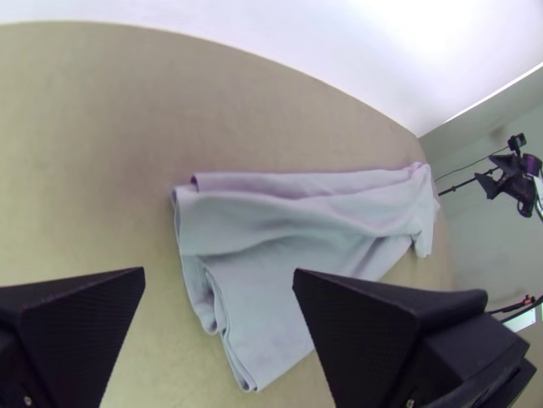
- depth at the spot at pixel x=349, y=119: 461 mm
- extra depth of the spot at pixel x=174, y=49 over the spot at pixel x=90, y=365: 198 mm
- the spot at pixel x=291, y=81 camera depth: 376 mm
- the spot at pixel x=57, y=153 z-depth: 144 mm
